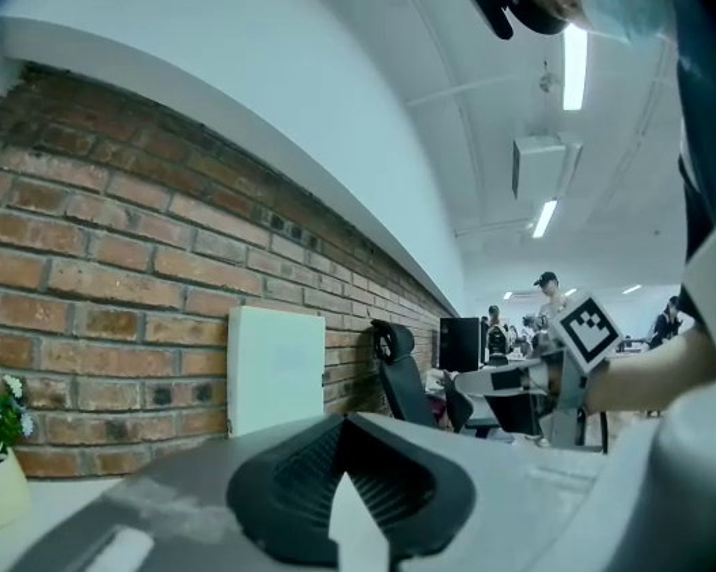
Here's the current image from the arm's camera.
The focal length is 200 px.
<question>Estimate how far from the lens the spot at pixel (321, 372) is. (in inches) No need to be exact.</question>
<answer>19 inches</answer>
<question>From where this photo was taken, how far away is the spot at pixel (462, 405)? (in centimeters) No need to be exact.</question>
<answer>102 centimeters</answer>
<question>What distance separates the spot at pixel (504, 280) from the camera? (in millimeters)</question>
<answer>4100 millimeters</answer>
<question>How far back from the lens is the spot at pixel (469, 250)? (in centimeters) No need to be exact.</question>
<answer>429 centimeters</answer>
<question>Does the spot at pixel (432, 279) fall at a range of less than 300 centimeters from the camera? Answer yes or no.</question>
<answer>yes</answer>
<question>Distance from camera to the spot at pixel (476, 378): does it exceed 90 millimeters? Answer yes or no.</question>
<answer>yes</answer>
